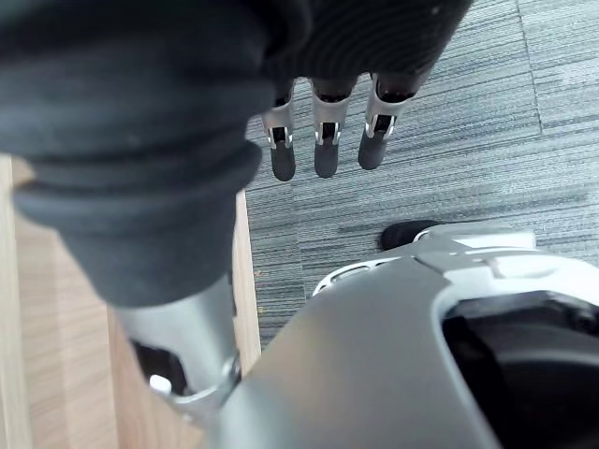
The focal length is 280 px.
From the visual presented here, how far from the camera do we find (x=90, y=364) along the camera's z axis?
616 millimetres

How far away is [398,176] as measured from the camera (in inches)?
21.88

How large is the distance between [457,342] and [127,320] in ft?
0.38

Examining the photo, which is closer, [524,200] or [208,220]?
[208,220]

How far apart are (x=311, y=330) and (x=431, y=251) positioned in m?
0.11

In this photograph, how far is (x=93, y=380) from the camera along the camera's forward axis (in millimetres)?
615

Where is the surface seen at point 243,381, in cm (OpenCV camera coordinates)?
(-1.5, 4.6, 9.0)

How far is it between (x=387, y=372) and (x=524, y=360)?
5.5 centimetres

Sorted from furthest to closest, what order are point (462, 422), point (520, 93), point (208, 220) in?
1. point (520, 93)
2. point (462, 422)
3. point (208, 220)

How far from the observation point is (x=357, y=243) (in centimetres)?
58.2

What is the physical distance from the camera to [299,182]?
62.0cm

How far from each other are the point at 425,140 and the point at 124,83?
1.939ft

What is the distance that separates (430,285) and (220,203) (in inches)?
4.45

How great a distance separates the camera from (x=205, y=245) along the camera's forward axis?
2.48 inches

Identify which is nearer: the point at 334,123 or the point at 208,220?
the point at 208,220

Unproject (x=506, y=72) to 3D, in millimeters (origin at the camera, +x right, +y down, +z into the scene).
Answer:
(383, -288, 499)

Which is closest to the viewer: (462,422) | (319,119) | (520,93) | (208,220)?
(208,220)

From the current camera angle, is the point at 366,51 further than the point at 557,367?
No

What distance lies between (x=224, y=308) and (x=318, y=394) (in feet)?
0.11

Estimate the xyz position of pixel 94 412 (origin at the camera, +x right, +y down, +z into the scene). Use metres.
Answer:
(-0.422, 0.381, 0.605)

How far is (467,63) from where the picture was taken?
0.52 m

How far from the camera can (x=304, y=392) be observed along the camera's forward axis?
0.256ft

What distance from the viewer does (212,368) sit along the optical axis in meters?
0.08
